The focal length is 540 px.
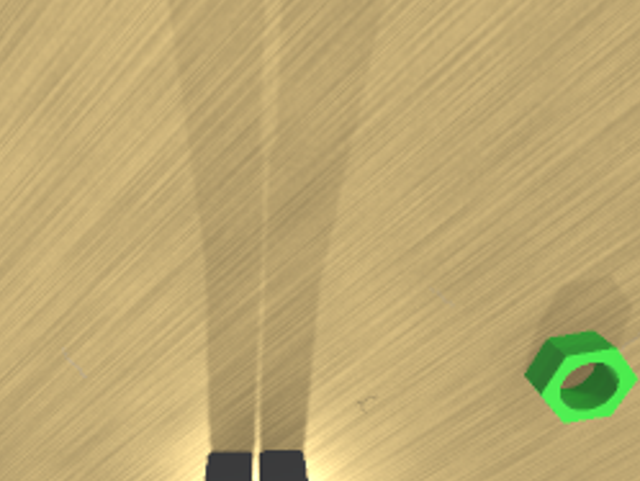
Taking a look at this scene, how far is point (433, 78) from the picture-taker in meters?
0.08

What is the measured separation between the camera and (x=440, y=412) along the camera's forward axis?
9.7 centimetres

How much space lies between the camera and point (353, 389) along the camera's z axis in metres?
0.09

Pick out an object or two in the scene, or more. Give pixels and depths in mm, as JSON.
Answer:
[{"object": "nut", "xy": [592, 389], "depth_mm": 95}]

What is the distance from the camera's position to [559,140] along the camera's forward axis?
8.6 cm

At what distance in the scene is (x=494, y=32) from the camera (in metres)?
0.08
